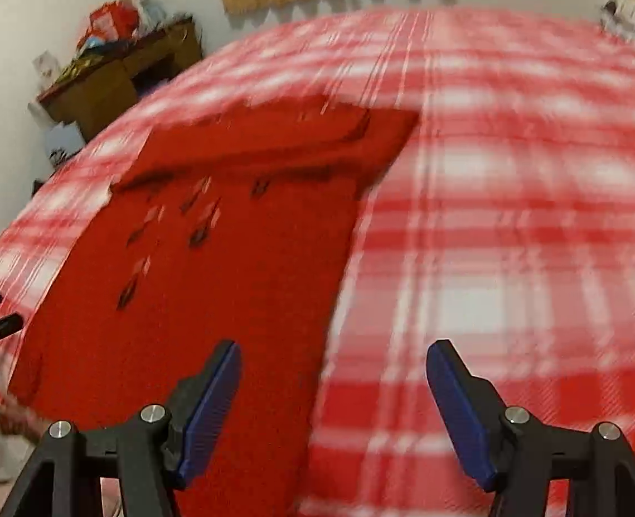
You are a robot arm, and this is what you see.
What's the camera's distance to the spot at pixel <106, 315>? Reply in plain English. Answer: The camera is 0.267 metres from the spot at pixel <106, 315>.
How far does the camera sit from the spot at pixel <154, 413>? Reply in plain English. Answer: 0.071 metres, roughly.
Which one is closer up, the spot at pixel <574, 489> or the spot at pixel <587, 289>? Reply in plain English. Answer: That's the spot at pixel <574, 489>.
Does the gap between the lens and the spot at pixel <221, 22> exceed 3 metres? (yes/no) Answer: no
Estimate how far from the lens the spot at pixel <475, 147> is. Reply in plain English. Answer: I'd estimate 0.305 metres.
